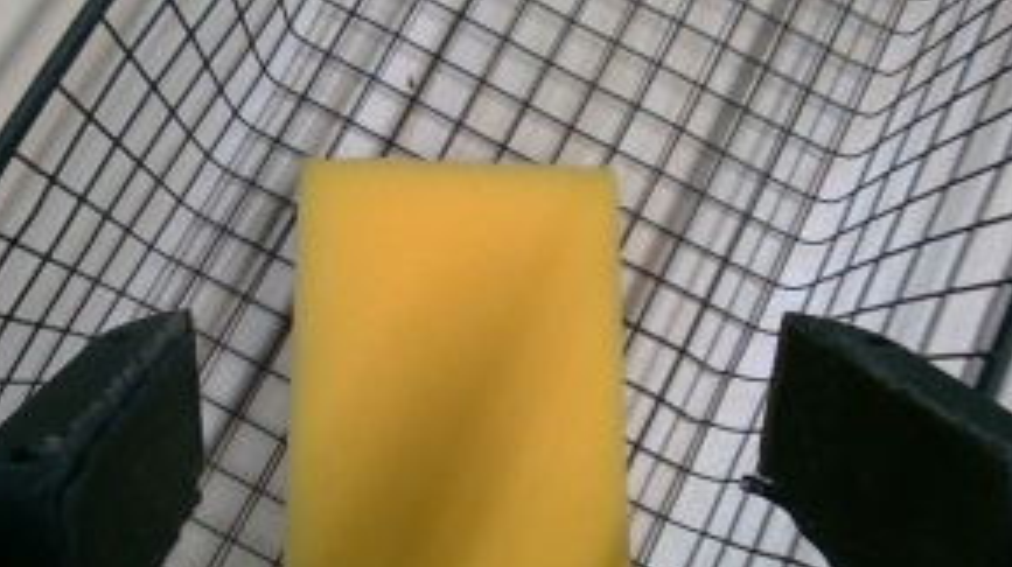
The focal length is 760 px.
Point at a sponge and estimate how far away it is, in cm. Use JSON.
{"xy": [460, 418], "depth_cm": 15.0}
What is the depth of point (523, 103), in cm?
19.7
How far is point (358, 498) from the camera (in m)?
0.15
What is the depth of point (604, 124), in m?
0.20
